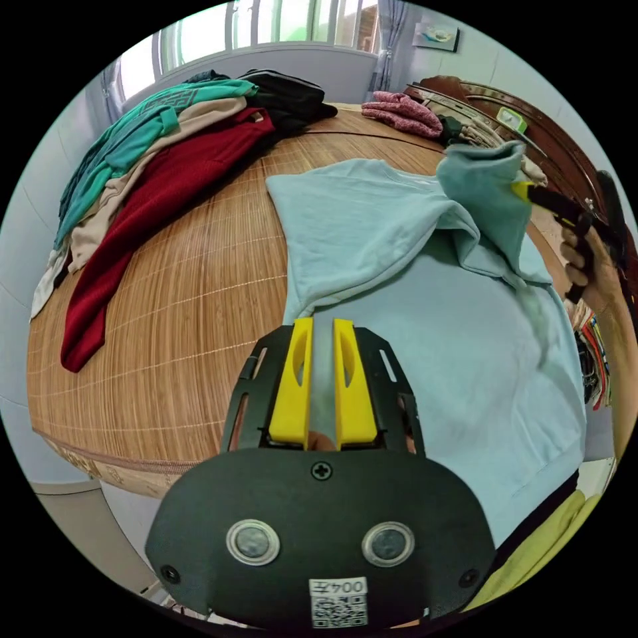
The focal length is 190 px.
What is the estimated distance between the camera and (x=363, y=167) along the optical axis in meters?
0.35

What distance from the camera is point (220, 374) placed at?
195 millimetres

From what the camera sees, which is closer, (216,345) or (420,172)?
(216,345)

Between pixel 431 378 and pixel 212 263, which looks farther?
pixel 212 263

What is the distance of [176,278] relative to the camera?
0.24 m

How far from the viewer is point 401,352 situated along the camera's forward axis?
0.21 meters

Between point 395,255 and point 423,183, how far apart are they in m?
0.37

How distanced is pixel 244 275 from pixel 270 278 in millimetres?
40

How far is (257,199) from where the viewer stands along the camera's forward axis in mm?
315

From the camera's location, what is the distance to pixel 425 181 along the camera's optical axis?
38.1cm

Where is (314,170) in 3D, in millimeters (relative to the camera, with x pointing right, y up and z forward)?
(-15, 342, 334)

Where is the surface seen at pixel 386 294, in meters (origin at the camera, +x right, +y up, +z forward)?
(0.086, 0.040, 0.235)

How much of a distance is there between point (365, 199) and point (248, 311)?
29.9 centimetres

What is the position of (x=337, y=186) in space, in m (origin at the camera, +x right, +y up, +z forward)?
(0.035, 0.281, 0.321)

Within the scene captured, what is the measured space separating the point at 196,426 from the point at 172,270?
24.3 centimetres

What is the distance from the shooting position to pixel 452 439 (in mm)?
173

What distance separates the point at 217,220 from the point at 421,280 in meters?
0.37

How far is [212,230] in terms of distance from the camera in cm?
27.9

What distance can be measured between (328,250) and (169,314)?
0.25 meters

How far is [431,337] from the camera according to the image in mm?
217

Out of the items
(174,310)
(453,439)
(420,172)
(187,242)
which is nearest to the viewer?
(453,439)

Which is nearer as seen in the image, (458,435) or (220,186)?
(458,435)

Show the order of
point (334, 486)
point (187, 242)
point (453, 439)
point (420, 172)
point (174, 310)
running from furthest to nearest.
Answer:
point (420, 172) → point (187, 242) → point (174, 310) → point (453, 439) → point (334, 486)
